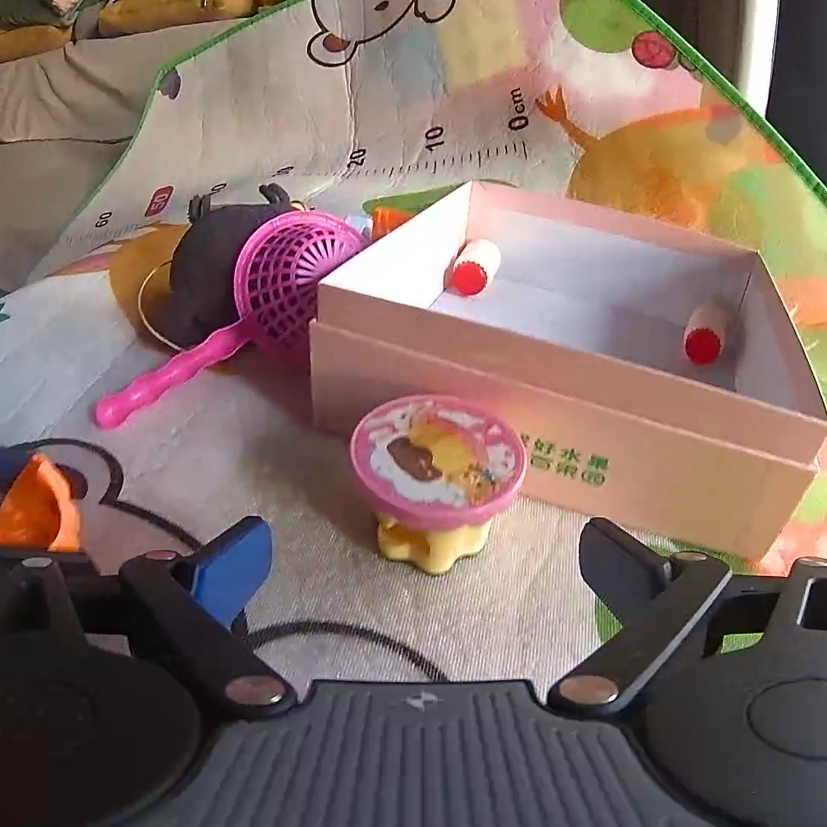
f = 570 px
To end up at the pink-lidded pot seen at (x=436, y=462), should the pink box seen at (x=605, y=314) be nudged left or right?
left
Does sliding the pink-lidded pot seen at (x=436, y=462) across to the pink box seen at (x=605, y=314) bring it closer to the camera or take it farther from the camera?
farther
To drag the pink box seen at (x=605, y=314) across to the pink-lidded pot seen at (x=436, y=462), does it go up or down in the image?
down
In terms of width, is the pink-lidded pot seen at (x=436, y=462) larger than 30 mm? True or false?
true
